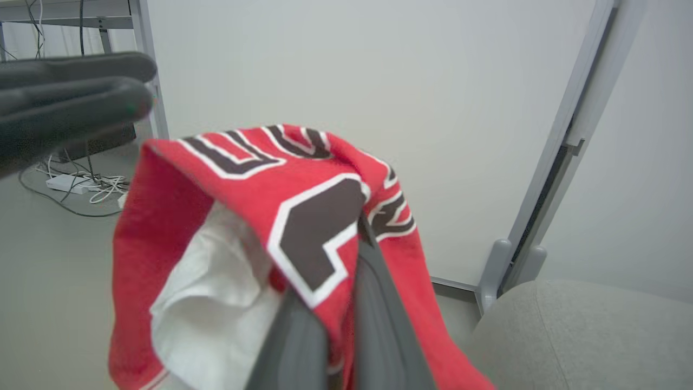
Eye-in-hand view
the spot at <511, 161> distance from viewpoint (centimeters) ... 56.8
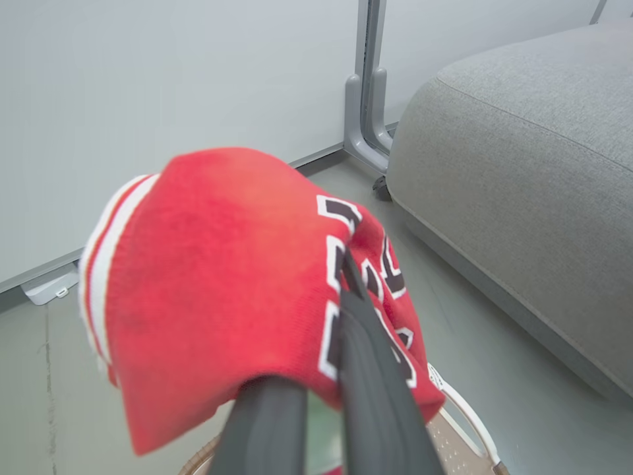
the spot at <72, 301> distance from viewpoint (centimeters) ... 62.7
